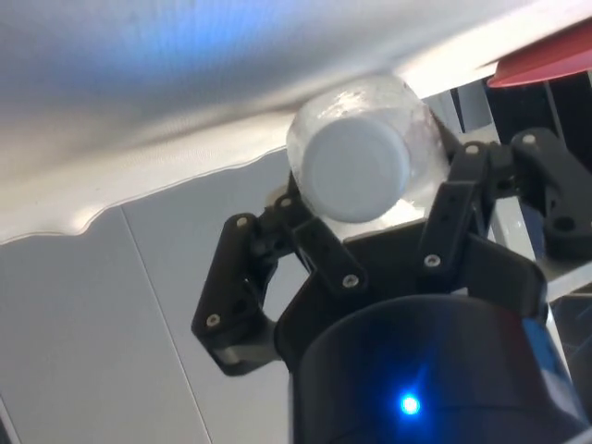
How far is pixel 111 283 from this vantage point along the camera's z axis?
1.155 meters

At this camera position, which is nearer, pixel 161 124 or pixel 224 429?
pixel 161 124

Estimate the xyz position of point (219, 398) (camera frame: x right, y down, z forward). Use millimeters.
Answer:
(-169, 358, 1221)

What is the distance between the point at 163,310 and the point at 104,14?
1.152 metres

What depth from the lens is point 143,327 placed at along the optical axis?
3.852ft

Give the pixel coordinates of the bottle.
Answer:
[357,173]

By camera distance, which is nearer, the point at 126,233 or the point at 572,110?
the point at 126,233

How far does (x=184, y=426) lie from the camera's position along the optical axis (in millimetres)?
1205

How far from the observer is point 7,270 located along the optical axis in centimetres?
112.2

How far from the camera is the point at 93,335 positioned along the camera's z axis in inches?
45.44

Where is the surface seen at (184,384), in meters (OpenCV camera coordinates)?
(-0.240, 0.321, 1.197)

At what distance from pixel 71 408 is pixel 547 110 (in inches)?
73.73

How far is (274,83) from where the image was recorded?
0.545 ft

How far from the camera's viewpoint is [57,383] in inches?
45.03

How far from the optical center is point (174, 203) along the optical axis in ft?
3.814

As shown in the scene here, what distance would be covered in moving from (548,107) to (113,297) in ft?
5.667

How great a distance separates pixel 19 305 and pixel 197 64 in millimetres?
1161

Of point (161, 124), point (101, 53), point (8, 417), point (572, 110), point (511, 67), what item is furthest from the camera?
point (572, 110)
